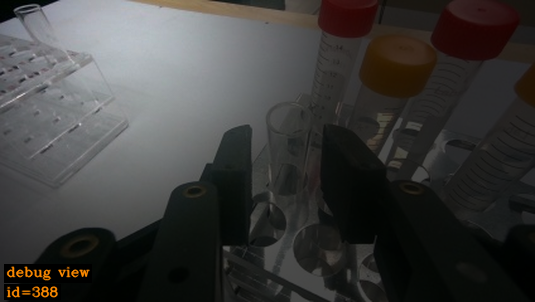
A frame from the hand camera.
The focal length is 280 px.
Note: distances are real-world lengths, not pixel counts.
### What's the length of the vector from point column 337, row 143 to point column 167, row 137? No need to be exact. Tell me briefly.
Around 196 mm.

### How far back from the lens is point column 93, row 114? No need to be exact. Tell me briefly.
Roughly 227 mm.

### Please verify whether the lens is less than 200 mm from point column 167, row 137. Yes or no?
No.

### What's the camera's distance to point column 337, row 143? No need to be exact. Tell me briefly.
Looks like 84 mm.

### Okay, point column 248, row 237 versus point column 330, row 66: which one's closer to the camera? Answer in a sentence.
Point column 248, row 237 is the nearer one.

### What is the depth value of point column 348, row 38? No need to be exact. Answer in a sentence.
Its depth is about 103 mm.

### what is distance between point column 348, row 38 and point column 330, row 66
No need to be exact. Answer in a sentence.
It's about 15 mm.

